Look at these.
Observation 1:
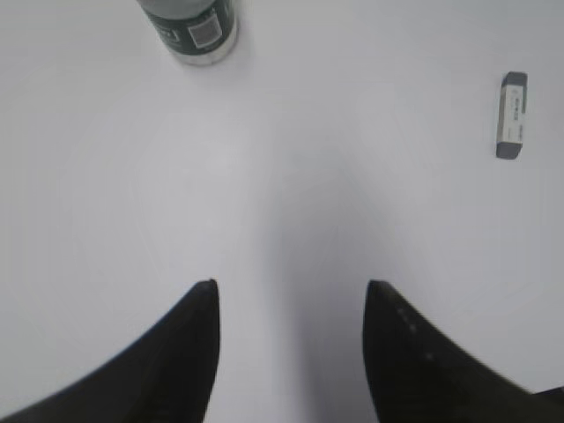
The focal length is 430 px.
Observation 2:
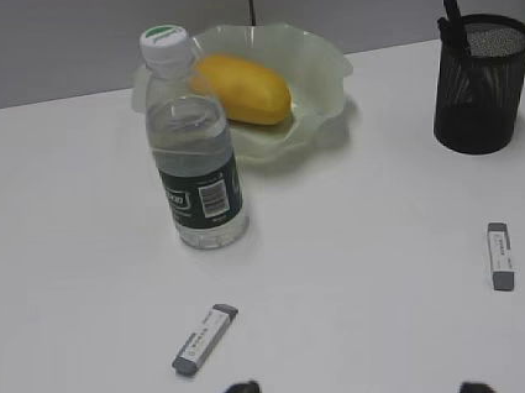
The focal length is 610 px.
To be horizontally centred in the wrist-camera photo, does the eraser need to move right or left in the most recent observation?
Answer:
Left
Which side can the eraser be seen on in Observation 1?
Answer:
Right
